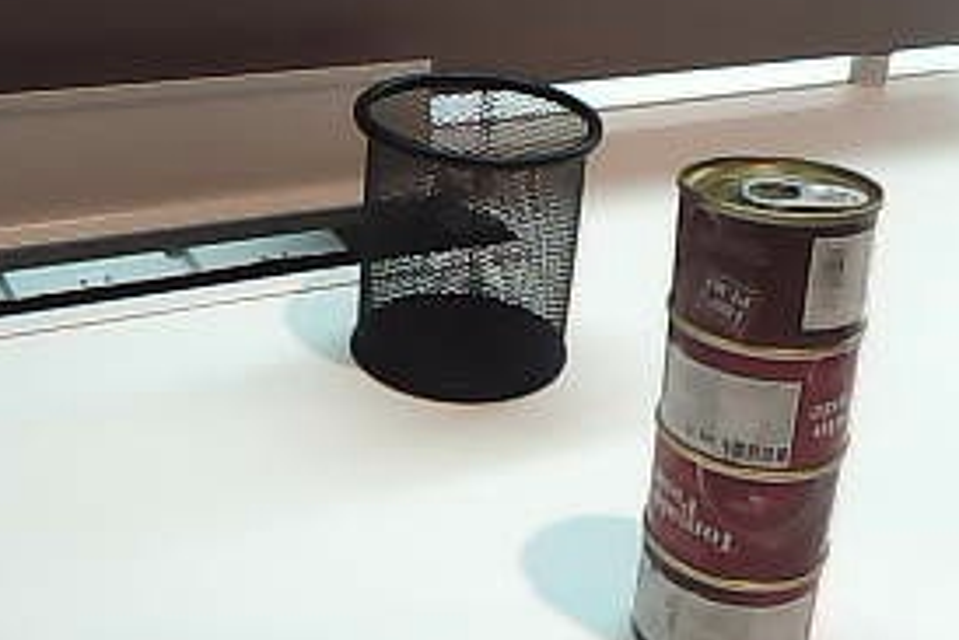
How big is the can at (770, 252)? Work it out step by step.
Real span ≈ 4.9 cm
Edges: (678, 249), (870, 256)
Apparent span = √((870 - 678)² + (256 - 249)²) = 192 px
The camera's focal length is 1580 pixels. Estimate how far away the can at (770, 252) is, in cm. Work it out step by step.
Distance from the camera = focal length · real span / apparent span = 1580 · 4.9 / 192 = 40.3 cm
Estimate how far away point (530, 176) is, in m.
0.550
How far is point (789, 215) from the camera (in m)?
0.398
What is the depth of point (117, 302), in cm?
62.9
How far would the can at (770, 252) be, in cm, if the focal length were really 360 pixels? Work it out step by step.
Distance from the camera = focal length · real span / apparent span = 360 · 4.9 / 192 = 9.2 cm
